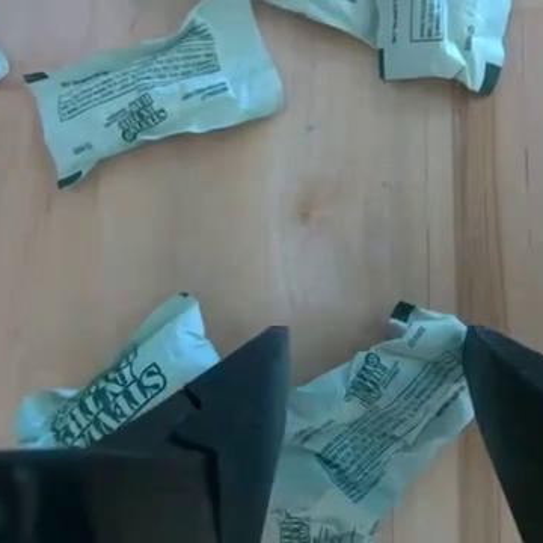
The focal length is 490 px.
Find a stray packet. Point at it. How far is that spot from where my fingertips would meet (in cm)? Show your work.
Where the fingertips would meet: at (389, 354), depth ≈ 10.9 cm
Stray packet: at (192, 82), depth ≈ 11.3 cm
Ahead = object depth - fingertip depth = 11.3 - 10.9 = 0.4 cm
Right of the fingertips ≈ -4.5 cm
Down from the fingertips ≈ -6.2 cm
Straight-line distance = sqrt(ahead^2 + right^2 + down^2) = sqrt(0.4^2 + (-4.5)^2 + (-6.2)^2) = 7.7 cm
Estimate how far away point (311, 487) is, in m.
0.107
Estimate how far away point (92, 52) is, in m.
0.121
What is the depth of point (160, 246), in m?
0.119
